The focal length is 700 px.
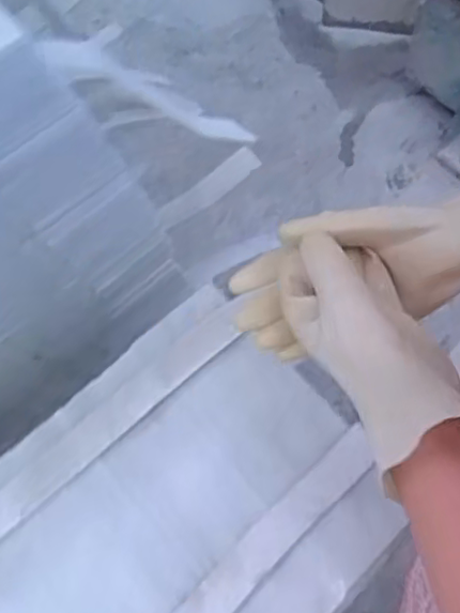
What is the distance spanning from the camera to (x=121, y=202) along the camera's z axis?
0.735 meters

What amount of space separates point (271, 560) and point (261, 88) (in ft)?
3.924

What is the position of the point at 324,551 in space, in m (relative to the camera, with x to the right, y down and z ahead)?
(0.087, 0.216, 0.656)

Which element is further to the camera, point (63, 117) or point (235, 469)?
point (235, 469)

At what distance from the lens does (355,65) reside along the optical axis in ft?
5.252

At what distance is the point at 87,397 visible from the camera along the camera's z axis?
0.719 metres

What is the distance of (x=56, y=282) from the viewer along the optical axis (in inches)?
29.82

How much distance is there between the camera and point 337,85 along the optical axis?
1.582m

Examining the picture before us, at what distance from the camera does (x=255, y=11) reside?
67.99 inches

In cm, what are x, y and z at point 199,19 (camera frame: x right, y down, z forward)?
(-8.0, -72.7, 172.3)

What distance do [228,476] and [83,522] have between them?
131mm

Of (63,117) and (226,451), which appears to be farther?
(226,451)

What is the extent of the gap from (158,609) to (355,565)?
173 millimetres

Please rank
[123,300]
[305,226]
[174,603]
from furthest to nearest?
1. [123,300]
2. [174,603]
3. [305,226]

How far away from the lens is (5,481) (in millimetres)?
691

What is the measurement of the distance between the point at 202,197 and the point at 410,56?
86.8cm

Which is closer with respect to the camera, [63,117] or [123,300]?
[63,117]

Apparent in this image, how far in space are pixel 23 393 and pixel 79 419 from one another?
20.9 cm

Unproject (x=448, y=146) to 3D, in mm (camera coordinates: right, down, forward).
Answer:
(482, -352, 1476)

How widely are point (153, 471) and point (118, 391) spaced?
86 mm

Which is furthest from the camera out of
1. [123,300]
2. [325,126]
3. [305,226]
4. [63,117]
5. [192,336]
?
[325,126]

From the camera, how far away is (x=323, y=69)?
1.611 m

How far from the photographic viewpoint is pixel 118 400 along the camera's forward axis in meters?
0.714
